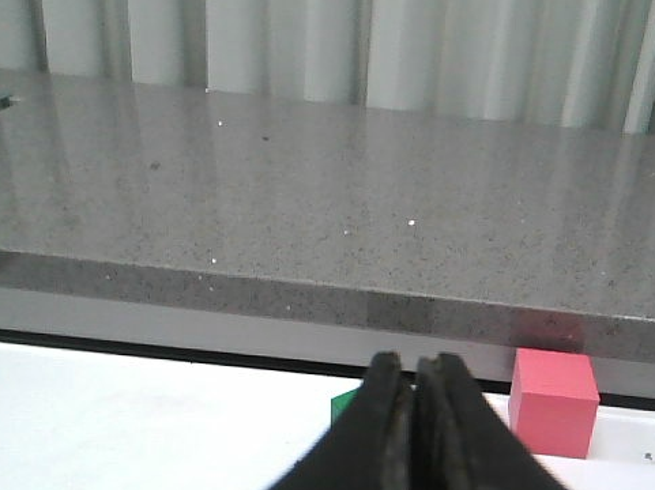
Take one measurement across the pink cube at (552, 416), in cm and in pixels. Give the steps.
Real size ≈ 8.0 cm
Edges: (548, 453), (559, 353)
Size in the image = sqrt((559 - 548)^2 + (453 - 353)^2) = 101 px
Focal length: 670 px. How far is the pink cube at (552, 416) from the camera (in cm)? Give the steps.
Depth = focal length * real size / size in the image = 670 * 8.0 / 101 = 53.1 cm
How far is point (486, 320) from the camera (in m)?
0.569
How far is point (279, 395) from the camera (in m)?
0.578
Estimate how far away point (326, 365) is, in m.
0.610
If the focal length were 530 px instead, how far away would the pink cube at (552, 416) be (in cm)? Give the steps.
Depth = focal length * real size / size in the image = 530 * 8.0 / 101 = 42.0 cm
